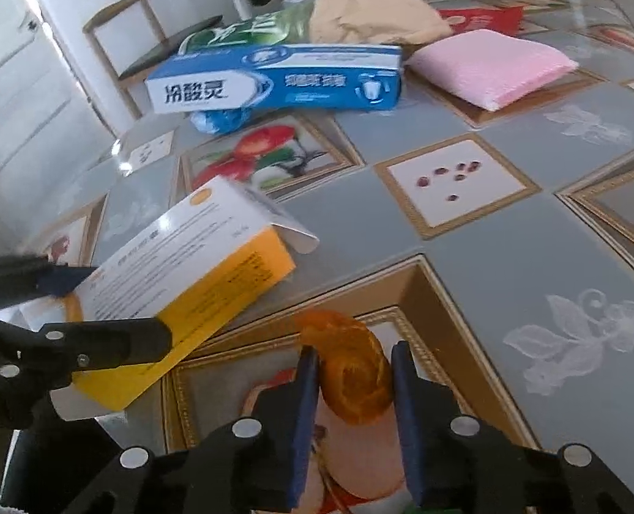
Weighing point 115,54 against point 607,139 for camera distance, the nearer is point 607,139.
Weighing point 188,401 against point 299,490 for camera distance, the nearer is point 299,490.
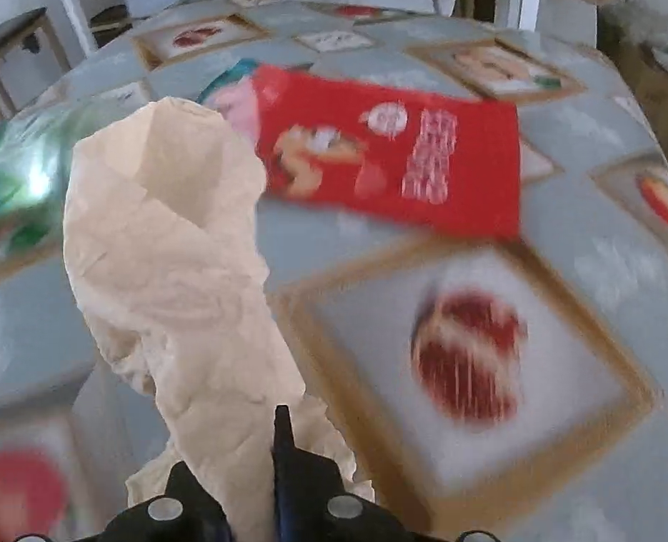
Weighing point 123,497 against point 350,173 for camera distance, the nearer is point 123,497.
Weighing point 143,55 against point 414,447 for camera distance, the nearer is point 414,447.
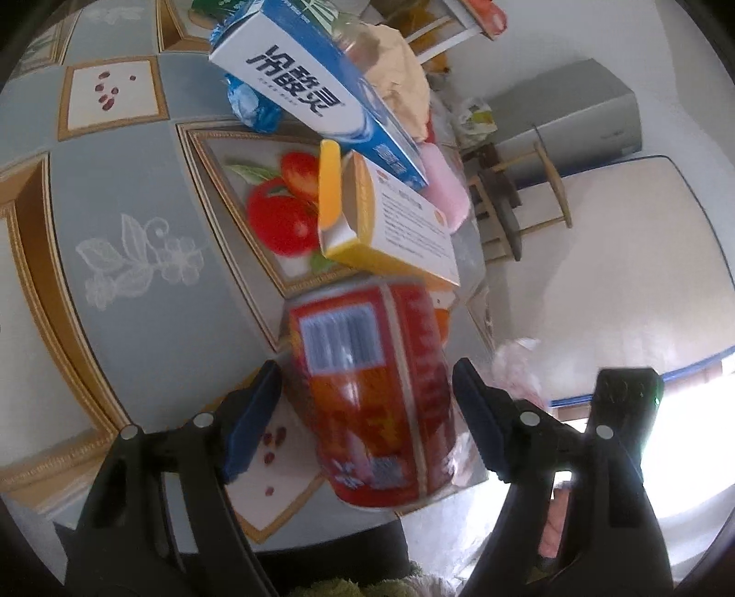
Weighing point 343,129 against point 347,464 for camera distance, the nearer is point 347,464.
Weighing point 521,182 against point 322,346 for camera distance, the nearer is point 322,346.
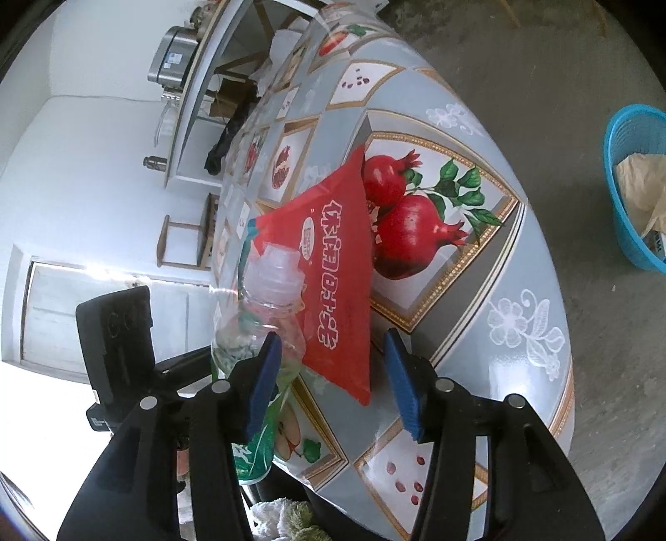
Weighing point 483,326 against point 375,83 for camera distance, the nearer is point 483,326.
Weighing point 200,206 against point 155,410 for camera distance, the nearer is point 155,410.
